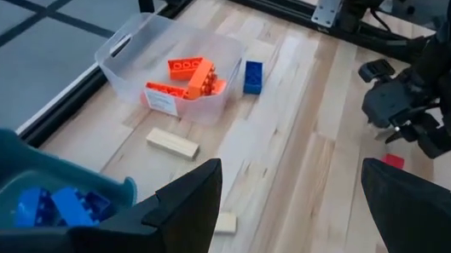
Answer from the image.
### The blue block at (255, 66) stays put; if you carried the plain wood block at (162, 139) there, would you move it right or left across the image?
right

### in the photo, does the plain wood block at (162, 139) have to go down or up to get to the blue block at (255, 66)?
up

